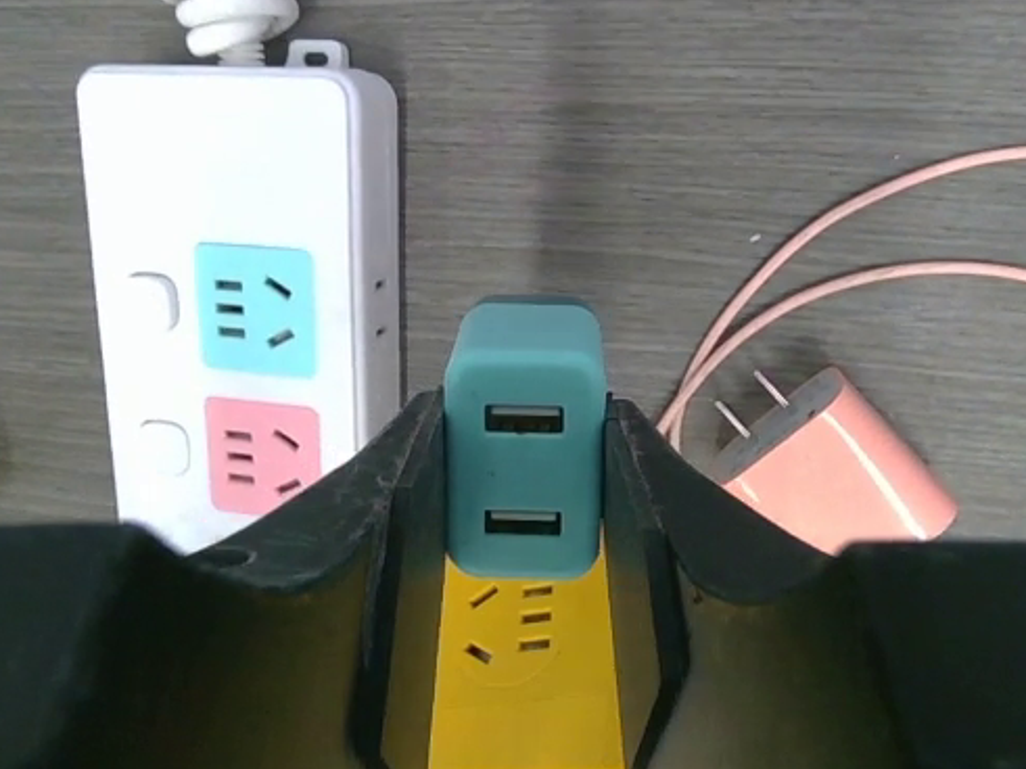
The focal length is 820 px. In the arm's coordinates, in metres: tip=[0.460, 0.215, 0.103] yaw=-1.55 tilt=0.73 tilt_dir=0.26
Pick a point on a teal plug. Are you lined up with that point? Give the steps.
Teal plug: pixel (525, 379)
Going straight down, the gripper lands at: (529, 415)
Error right in the picture: about 0.004 m
Error up in the picture: about 0.011 m
Picture right, in the arm's axes = (cos(yaw), sin(yaw)) = (cos(-1.55), sin(-1.55)) = (0.021, -1.000)
Picture up, in the arm's axes = (-sin(yaw), cos(yaw)) = (1.000, 0.021)
Move = error right * picture right + error up * picture up = 0.004 * (0.021, -1.000) + 0.011 * (1.000, 0.021) = (0.011, -0.004) m
New position = tip + move = (0.460, 0.215) + (0.011, -0.004) = (0.471, 0.211) m
Length of the move = sqrt(0.011^2 + (-0.004)^2) = 0.012 m
Lined up (within 0.02 m)? 0.012 < 0.02, so yes
